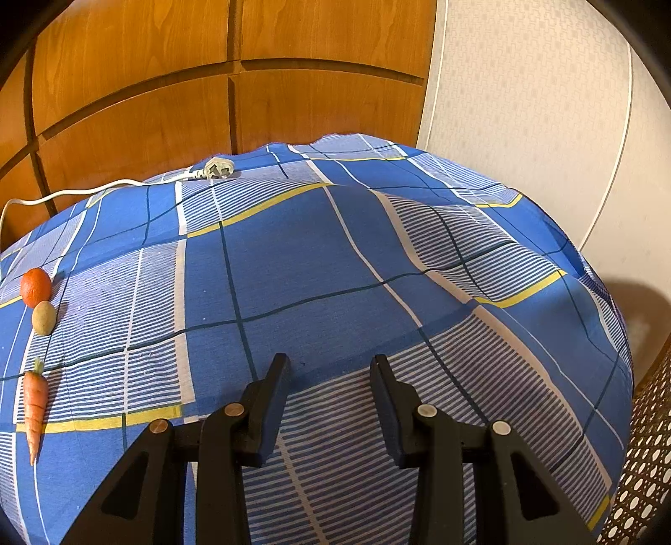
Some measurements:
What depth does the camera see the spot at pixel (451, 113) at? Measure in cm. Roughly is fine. roughly 39 centimetres
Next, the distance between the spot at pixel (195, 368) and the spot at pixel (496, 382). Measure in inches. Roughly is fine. roughly 6 inches
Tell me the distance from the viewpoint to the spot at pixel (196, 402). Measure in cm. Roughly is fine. roughly 10 centimetres
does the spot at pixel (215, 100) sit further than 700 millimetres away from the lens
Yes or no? no
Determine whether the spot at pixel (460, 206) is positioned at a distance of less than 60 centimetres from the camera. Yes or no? yes
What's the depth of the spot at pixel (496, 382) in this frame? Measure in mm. roughly 109 millimetres
